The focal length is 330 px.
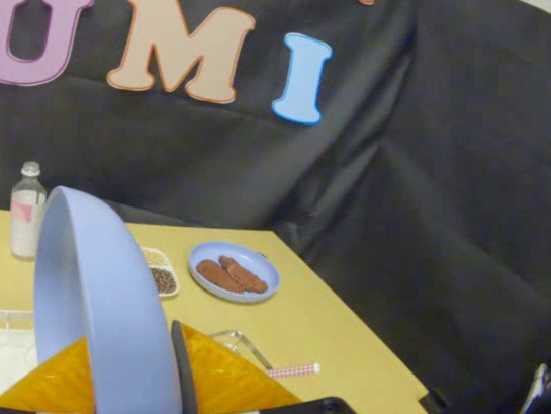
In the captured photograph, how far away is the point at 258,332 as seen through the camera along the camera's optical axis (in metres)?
0.585

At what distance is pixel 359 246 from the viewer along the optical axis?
4.203 ft

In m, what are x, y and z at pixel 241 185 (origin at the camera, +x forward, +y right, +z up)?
(1.046, -0.108, 0.077)

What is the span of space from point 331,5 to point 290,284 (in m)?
0.999

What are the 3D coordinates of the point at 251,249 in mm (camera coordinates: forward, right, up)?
(882, -62, -129)

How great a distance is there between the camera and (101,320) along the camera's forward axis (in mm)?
75

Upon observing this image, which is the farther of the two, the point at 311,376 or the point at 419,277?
the point at 419,277

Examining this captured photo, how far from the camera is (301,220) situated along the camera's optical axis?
1239mm

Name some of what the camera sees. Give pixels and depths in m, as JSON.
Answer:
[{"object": "bottle", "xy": [27, 214], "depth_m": 0.435}, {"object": "straw", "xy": [294, 370], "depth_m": 0.331}, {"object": "worktop", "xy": [345, 347], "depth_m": 0.631}, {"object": "blue plate", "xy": [102, 327], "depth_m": 0.074}, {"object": "small dish", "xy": [234, 271], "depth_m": 0.721}]

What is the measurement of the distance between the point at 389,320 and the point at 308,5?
1215 millimetres

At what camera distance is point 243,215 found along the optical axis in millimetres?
1077

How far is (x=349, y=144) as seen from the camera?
1188 mm

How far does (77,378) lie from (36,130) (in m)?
0.847

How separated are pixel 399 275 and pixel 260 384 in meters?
1.142

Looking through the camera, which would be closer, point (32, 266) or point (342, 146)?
point (32, 266)

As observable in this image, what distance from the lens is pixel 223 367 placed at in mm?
98

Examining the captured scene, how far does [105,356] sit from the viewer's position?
0.227 ft
